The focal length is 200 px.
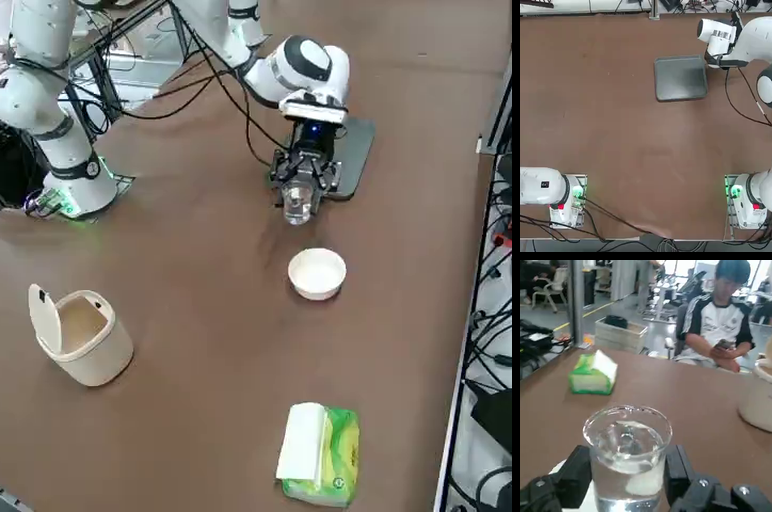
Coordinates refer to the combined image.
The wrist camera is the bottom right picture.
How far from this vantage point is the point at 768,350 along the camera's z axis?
1.632 feet

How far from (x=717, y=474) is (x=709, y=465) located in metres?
0.022

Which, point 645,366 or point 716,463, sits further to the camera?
point 645,366

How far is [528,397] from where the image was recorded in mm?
474

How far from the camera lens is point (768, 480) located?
14.37 inches

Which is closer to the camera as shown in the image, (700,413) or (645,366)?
(700,413)

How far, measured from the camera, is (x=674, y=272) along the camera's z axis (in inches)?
197.23

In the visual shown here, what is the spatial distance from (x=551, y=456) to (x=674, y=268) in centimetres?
559.7

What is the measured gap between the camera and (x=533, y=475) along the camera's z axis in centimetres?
30.9

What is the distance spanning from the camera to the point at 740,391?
649mm

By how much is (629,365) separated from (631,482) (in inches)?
23.48

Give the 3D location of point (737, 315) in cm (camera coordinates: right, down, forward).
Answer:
(61.5, -47.4, 137.7)

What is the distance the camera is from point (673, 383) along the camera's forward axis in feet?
2.072

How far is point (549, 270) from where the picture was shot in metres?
3.763

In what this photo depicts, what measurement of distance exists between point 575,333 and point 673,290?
174.59 inches

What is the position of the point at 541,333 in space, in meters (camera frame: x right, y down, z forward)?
(-0.369, -0.187, 0.710)

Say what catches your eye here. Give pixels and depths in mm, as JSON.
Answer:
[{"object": "measuring cup", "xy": [628, 462], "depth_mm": 111}]

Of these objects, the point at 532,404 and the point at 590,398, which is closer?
the point at 532,404
